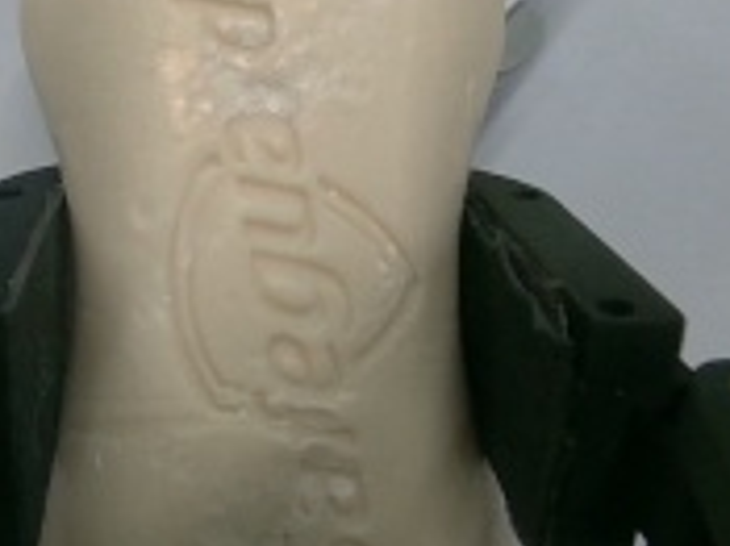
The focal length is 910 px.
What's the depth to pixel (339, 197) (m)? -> 0.090 metres
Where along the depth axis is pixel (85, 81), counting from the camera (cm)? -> 8.9 centimetres
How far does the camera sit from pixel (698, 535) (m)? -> 0.076 metres
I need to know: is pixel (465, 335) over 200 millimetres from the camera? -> no
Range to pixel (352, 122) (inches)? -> 3.6 inches
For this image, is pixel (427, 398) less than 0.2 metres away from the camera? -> yes
